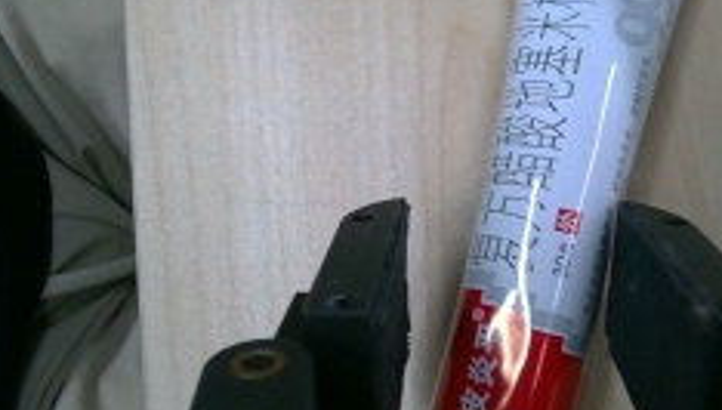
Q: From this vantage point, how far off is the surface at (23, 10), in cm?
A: Maybe 24.6cm.
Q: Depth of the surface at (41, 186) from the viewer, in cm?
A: I'd estimate 25.1cm.
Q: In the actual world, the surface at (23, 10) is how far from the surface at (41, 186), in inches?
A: Roughly 2.4in.
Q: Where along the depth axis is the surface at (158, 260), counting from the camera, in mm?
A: 134mm.
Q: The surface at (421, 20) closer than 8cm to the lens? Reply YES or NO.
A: NO.
